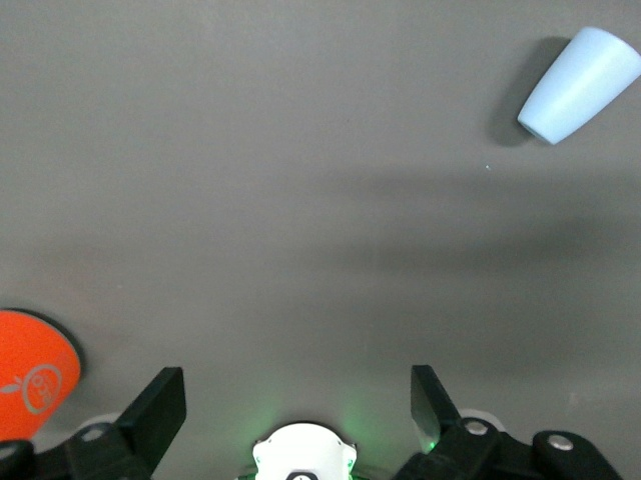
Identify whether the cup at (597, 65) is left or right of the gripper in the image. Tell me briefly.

Should be right.

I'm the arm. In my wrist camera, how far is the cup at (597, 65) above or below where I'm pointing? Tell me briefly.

Offset is 0.225 meters up.

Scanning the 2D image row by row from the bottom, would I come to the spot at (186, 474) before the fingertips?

Yes.

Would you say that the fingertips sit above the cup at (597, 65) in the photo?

No.

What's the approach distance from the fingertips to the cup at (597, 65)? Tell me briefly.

About 0.253 meters along the axis.

